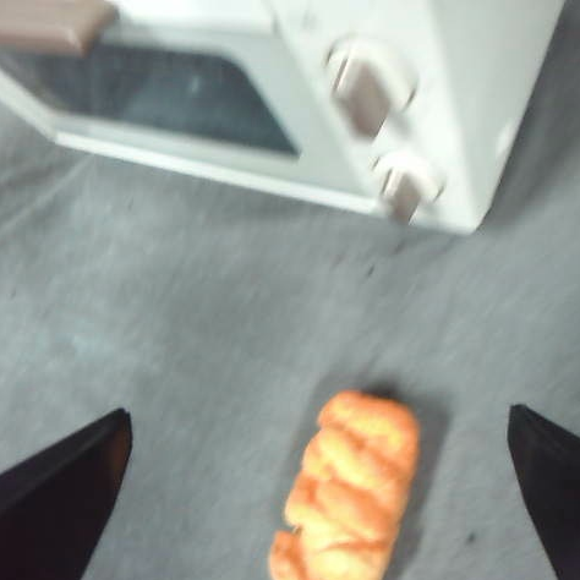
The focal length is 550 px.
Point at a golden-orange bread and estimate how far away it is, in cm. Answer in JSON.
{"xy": [346, 502], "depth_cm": 27.2}
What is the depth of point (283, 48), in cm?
21.5
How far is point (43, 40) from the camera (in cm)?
23.2
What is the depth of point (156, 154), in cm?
41.5
